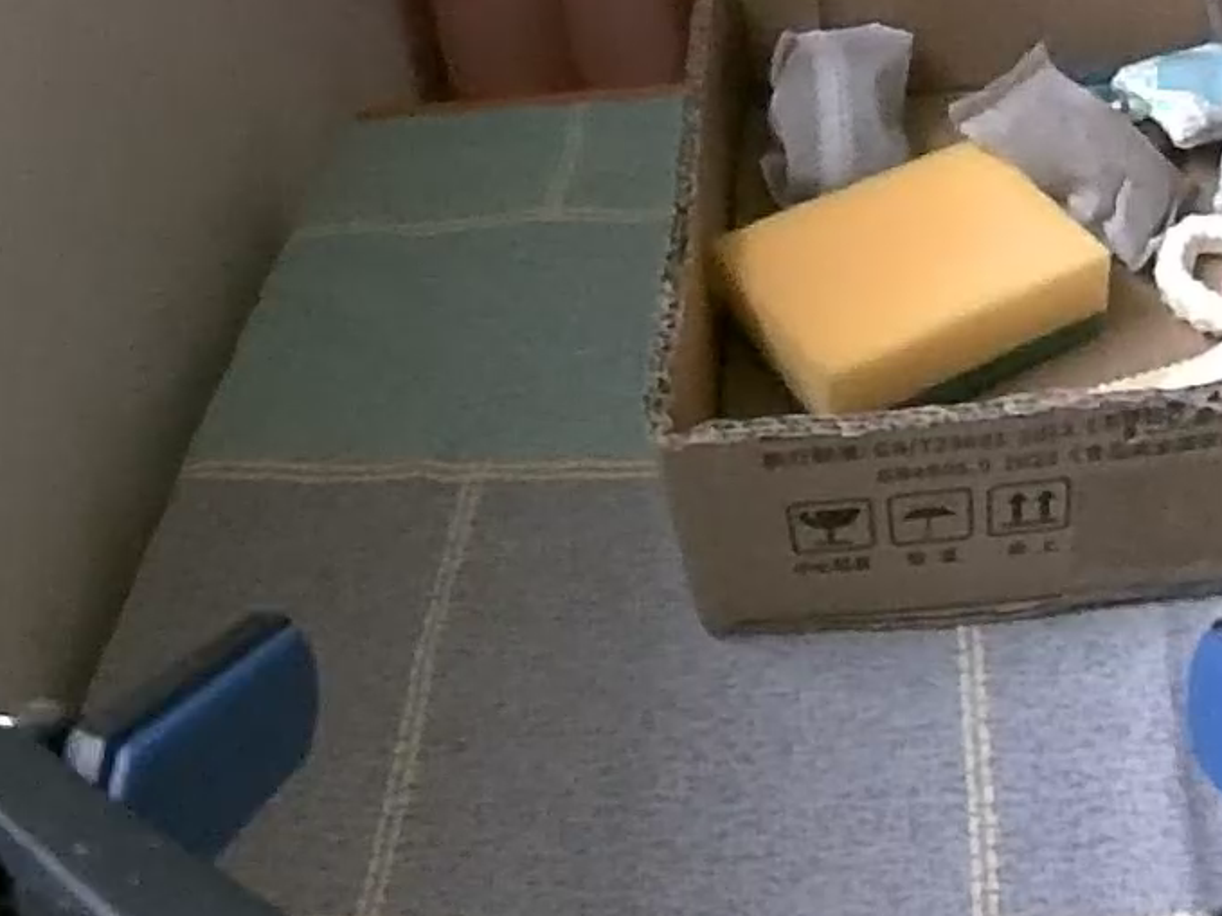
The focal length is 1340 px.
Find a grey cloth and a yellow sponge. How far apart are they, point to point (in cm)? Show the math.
Grey cloth: at (1042, 121), depth ≈ 41.7 cm
Yellow sponge: at (933, 276), depth ≈ 38.3 cm
Difference across the image ≈ 6.5 cm
Depth difference = 41.7 − 38.3 = 3.4 cm
Straight-line distance = √(difference across the image² + depth difference²) = √(6.5² + 3.4²) = 7.3 cm
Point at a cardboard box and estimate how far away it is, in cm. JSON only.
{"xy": [1042, 495], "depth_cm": 31.7}
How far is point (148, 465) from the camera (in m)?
0.427
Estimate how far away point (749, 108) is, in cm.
51.4
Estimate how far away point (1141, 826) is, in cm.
29.7
